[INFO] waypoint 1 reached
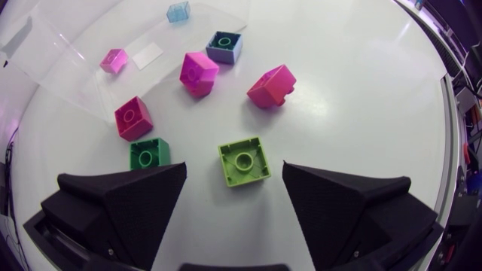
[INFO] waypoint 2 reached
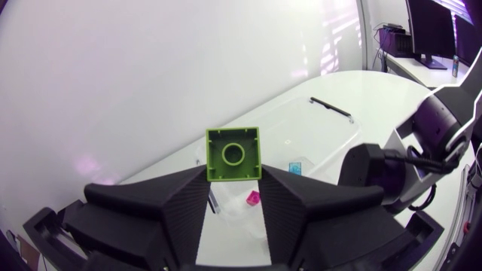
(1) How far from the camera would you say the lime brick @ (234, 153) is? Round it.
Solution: 11 cm
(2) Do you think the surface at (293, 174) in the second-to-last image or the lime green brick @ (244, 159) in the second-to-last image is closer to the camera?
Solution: The surface at (293, 174) in the second-to-last image
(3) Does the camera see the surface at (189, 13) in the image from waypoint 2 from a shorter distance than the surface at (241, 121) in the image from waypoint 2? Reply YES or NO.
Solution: YES
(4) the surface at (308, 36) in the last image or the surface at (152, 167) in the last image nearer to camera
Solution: The surface at (152, 167) in the last image
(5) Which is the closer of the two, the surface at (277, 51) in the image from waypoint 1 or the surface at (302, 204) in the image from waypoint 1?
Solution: The surface at (302, 204) in the image from waypoint 1
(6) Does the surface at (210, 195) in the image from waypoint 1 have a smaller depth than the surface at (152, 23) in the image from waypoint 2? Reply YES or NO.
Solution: YES
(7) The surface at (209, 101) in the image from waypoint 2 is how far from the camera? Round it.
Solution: 65 cm
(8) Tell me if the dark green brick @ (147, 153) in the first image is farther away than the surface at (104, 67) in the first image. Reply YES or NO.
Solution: NO
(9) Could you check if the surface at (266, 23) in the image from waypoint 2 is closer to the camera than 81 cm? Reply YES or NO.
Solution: YES
